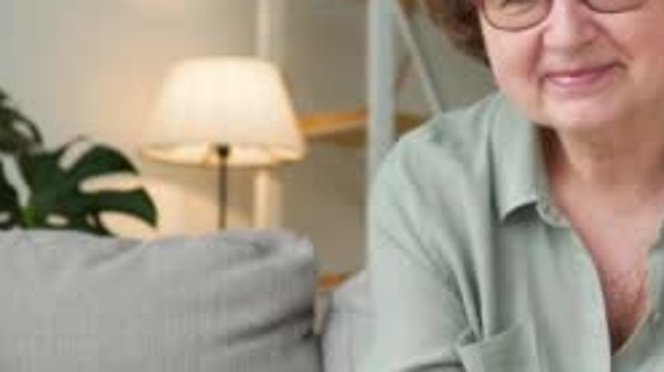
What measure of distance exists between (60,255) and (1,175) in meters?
0.90

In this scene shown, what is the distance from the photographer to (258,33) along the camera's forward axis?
13.0 feet

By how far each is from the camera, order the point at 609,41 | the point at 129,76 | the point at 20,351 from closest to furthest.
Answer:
the point at 609,41, the point at 20,351, the point at 129,76

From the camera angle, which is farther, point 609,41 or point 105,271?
point 105,271

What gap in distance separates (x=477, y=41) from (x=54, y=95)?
236 centimetres

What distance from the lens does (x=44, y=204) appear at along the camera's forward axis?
2.68 metres

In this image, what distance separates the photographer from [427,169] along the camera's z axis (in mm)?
1419

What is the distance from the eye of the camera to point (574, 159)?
1386mm

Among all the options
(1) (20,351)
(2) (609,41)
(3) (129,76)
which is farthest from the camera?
(3) (129,76)

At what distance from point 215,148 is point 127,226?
257mm

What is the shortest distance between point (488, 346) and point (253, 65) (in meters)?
2.25

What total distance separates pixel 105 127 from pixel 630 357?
2.55m

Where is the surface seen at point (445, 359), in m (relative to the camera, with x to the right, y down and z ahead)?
(0.08, 0.13, 1.33)

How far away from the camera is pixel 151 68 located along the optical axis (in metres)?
3.85

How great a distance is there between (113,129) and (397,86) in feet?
2.18

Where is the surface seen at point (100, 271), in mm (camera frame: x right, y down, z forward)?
(-238, 88, 1872)

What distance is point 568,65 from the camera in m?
1.27

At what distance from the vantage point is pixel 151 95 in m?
3.85

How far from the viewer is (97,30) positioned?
3766 mm

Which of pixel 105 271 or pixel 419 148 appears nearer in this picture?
pixel 419 148

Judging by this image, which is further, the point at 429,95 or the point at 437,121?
the point at 429,95

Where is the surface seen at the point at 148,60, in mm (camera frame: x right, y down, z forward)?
(-387, -266, 3844)

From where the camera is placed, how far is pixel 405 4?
4065mm
